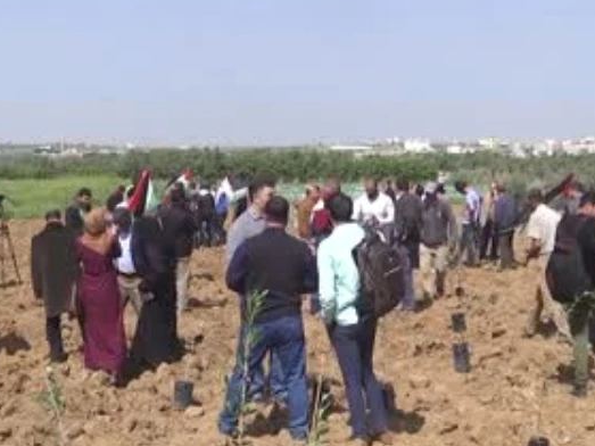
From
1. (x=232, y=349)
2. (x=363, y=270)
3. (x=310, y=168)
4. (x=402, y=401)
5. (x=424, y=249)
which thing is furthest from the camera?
(x=310, y=168)

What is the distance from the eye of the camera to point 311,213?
11.9 meters

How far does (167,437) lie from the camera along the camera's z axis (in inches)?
293

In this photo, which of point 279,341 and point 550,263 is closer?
point 279,341

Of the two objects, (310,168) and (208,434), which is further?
(310,168)

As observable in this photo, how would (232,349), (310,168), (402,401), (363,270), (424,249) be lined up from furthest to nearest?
(310,168) > (424,249) > (232,349) > (402,401) > (363,270)

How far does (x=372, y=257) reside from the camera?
22.5 feet

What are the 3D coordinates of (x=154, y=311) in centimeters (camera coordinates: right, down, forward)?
(-130, 80, 933)

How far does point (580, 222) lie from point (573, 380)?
1377 millimetres

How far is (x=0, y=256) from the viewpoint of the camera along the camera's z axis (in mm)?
17123

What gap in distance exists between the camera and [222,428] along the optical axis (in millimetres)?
7302

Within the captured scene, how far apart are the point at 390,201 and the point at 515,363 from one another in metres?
3.75

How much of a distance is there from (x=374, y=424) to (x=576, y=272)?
2.41m

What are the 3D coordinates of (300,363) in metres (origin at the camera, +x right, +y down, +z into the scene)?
(0.02, 0.95, 7.05)

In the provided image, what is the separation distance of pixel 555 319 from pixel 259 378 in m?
3.63

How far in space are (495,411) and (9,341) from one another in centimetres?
512

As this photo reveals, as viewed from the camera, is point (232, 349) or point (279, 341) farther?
point (232, 349)

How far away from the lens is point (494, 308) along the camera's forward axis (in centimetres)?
1285

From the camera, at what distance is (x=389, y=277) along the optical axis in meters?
6.95

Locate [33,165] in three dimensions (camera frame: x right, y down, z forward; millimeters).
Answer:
(-19113, -4180, 74183)

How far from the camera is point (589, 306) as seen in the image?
8467 mm

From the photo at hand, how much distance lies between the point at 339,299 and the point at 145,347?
3152mm

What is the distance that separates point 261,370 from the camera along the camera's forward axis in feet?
26.4
